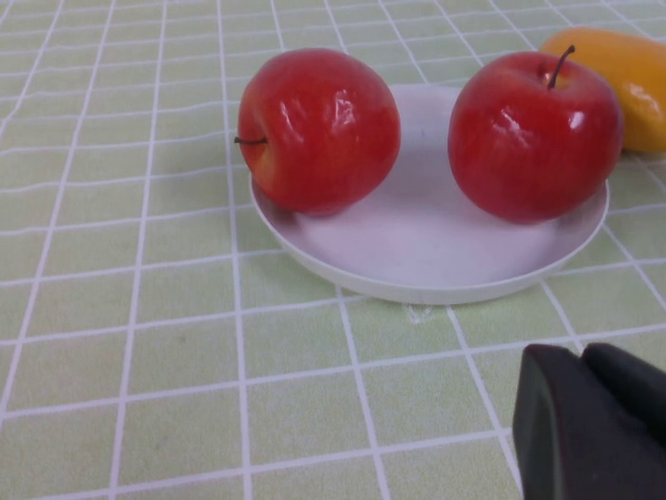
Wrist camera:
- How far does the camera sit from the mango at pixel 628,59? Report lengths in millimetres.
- 364 millimetres
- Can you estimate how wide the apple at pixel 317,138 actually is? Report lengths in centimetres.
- 8 centimetres
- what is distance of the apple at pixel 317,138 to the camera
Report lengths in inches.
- 11 inches
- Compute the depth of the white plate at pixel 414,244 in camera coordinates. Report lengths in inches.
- 13 inches
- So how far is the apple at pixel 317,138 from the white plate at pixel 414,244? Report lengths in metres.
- 0.08 metres
